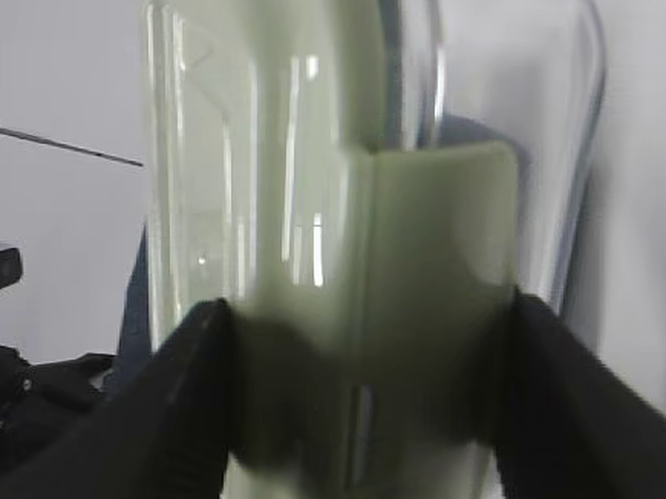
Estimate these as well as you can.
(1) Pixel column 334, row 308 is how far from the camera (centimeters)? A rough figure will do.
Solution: 10
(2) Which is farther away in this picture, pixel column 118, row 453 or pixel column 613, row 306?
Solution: pixel column 613, row 306
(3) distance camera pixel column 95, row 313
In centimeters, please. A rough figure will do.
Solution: 91
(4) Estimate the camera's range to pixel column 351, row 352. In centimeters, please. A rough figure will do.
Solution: 10
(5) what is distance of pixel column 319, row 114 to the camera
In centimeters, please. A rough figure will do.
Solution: 10
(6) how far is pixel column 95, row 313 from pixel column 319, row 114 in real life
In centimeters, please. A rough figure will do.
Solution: 86
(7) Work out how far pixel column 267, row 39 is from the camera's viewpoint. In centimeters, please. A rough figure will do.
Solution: 10
